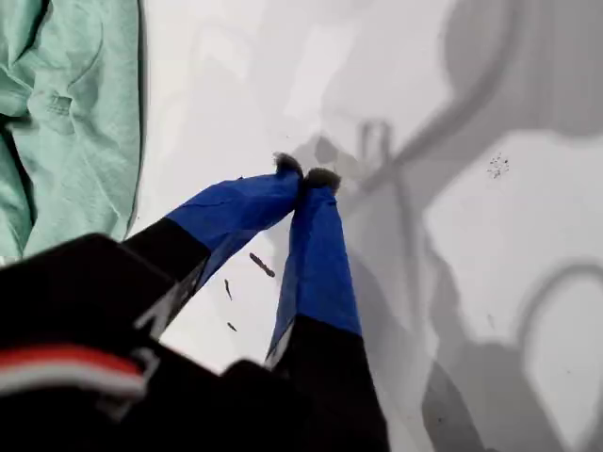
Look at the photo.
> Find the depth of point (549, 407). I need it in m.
I'd say 0.142 metres.
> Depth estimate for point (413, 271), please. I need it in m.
0.159 metres or so.
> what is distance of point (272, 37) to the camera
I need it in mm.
I'd estimate 169 millimetres.
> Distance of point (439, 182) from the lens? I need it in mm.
Its depth is about 145 millimetres.
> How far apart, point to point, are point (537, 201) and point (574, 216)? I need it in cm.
It's about 1.0 centimetres.
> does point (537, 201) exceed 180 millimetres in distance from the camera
No
